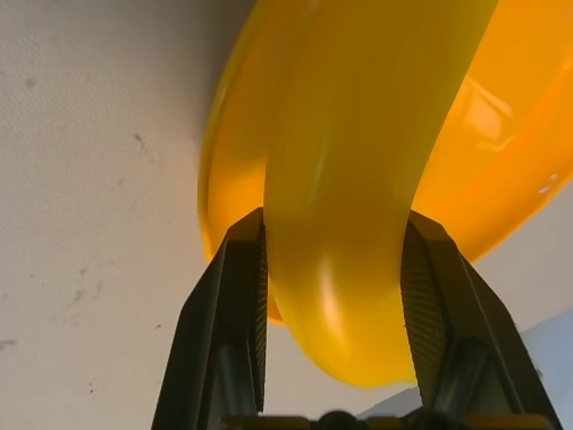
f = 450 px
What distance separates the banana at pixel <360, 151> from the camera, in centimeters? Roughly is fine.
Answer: 10 centimeters
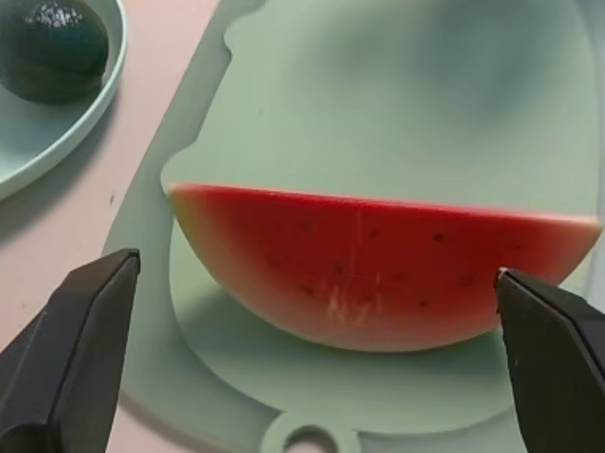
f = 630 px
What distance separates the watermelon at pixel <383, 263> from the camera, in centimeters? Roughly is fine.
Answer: 19 centimeters
